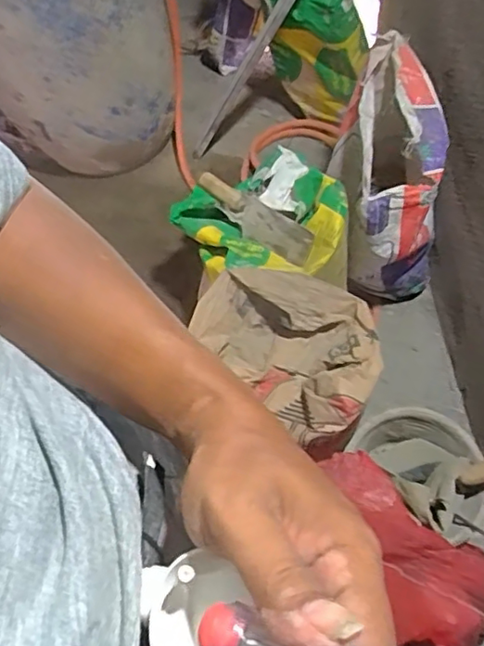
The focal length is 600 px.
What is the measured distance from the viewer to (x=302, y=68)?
4.641 ft

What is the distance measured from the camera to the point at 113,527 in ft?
0.889

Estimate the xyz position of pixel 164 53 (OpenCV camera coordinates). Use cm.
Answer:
(-18.0, -62.4, 135.9)

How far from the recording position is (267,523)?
229 millimetres

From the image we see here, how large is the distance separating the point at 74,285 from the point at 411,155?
2.666 feet

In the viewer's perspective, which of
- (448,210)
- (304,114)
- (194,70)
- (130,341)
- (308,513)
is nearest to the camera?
(308,513)

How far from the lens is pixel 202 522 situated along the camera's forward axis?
0.800 ft

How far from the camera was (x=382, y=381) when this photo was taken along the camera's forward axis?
4.334 ft

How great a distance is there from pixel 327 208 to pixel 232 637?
906 mm

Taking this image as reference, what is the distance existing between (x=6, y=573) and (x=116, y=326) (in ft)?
0.430

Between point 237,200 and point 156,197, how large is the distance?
59.4 centimetres

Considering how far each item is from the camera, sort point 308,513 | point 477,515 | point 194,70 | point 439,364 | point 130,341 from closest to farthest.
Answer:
1. point 308,513
2. point 130,341
3. point 477,515
4. point 439,364
5. point 194,70

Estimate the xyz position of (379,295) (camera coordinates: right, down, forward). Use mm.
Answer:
(316, -64, 1364)

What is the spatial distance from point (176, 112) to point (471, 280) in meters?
0.890

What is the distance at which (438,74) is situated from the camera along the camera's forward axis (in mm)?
1105

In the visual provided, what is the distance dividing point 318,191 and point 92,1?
57.7cm

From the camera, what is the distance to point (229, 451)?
263mm

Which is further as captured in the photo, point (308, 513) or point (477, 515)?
point (477, 515)

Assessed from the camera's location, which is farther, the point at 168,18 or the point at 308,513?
the point at 168,18

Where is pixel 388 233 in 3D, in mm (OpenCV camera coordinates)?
(259, -158, 1041)

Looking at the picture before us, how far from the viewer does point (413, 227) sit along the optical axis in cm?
104.2

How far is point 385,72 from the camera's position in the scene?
43.59 inches

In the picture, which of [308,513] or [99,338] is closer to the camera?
[308,513]
